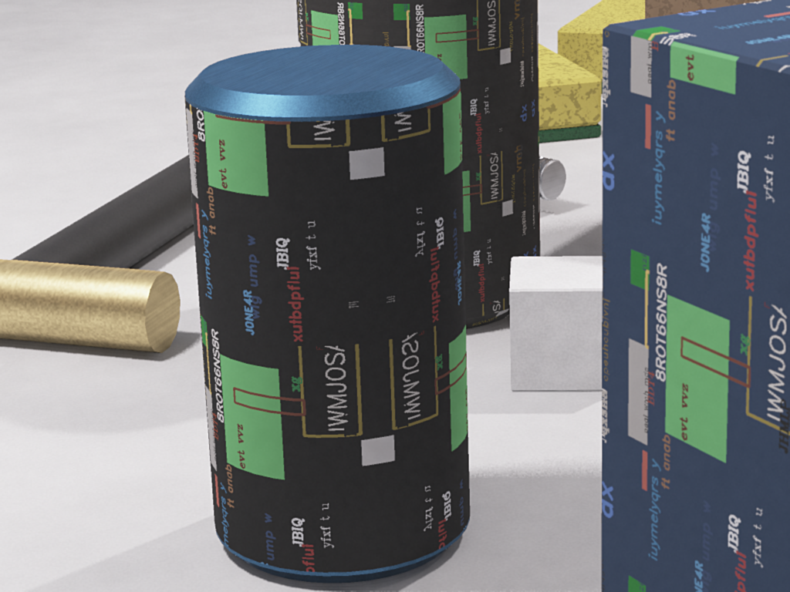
> Find the distance between the cube at (555, 323) and the camera. Report lengths in cm. Format: JSON
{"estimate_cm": 57.2}
> Report the depth value at the spot at pixel (467, 210). Report lengths in cm. Format: JSON
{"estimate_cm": 61.6}
> Of the two, the spot at pixel (748, 334) and the can at (332, 307), which is closest to the camera? Format: JSON
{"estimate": "spot at pixel (748, 334)"}
> Which one's further back, the spot at pixel (389, 347) or the spot at pixel (182, 134)? Format: JSON
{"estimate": "spot at pixel (182, 134)"}
> Which has the larger distance to the camera, the spot at pixel (531, 363) or the spot at pixel (729, 577)? Format: JSON
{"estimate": "spot at pixel (531, 363)"}
